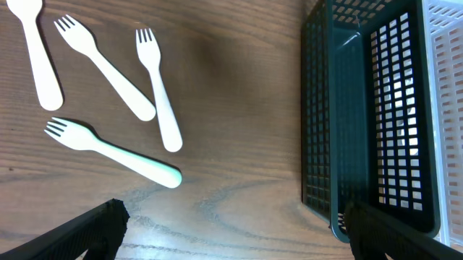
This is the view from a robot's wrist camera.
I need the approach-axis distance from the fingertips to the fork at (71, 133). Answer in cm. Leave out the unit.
15.5

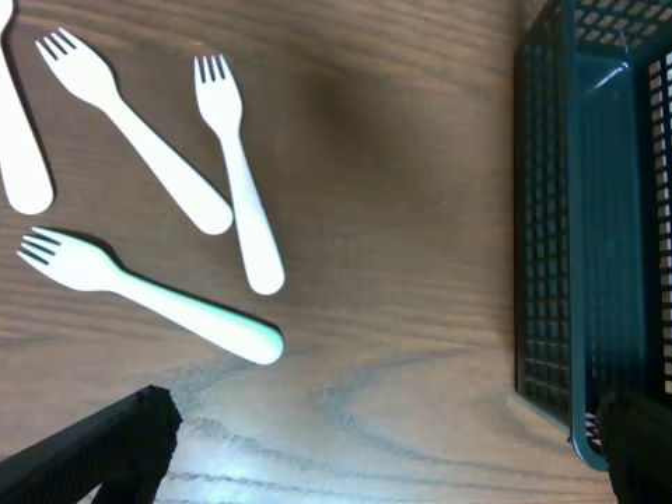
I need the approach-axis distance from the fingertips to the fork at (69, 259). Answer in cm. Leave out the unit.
15.5

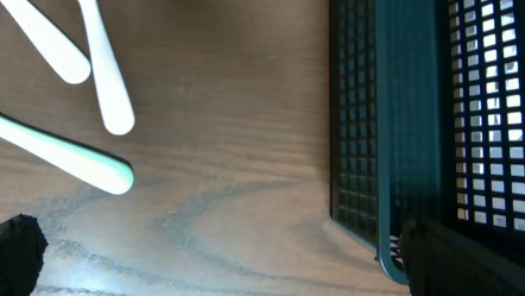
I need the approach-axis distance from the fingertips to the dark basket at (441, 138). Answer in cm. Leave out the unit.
21.0

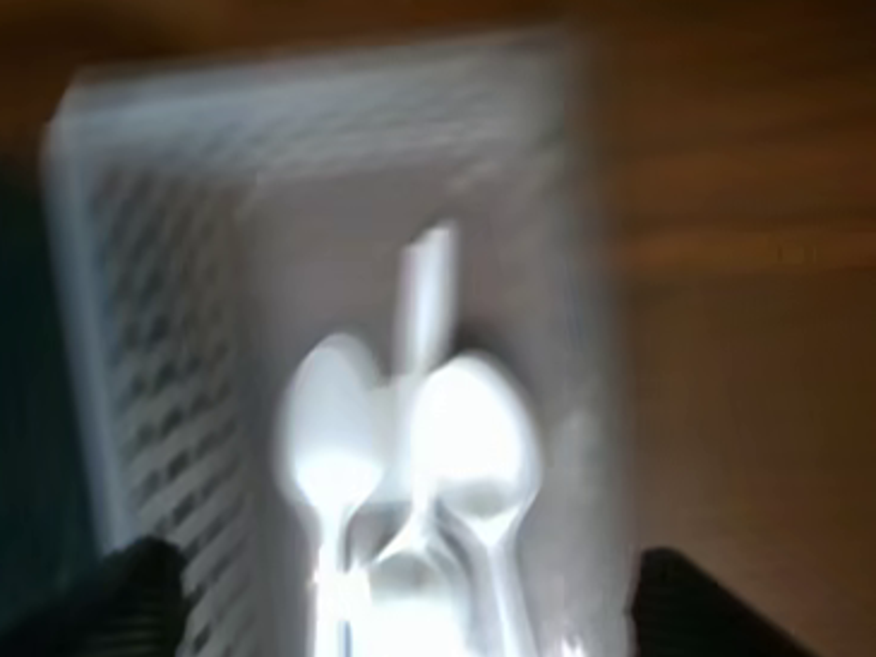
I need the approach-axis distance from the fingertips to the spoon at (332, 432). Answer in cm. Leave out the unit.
16.1

